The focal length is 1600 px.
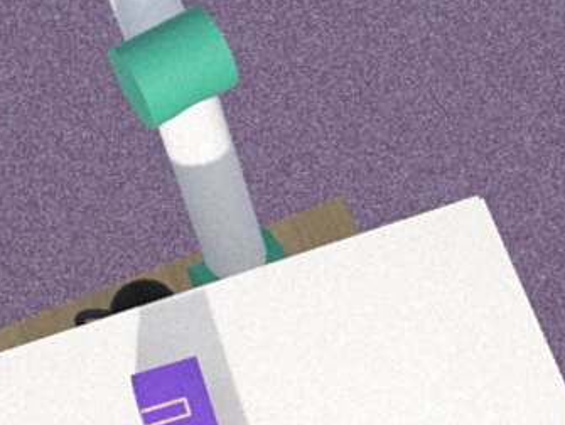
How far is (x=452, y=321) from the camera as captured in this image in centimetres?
115.1

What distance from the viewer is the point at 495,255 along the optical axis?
1172mm

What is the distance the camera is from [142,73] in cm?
121.6

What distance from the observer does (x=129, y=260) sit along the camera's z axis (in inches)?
98.55

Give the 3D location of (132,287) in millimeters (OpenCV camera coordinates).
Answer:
(-144, 72, 1531)

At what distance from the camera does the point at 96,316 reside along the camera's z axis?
5.002ft

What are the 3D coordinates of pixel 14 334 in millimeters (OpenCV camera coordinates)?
(-269, 123, 1608)

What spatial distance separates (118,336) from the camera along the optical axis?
3.729 ft

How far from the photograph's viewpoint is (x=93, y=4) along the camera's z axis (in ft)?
8.764

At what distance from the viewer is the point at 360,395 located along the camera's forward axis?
1127mm

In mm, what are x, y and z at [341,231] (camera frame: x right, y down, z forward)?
(61, 20, 1664)

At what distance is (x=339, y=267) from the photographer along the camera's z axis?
1.163 meters
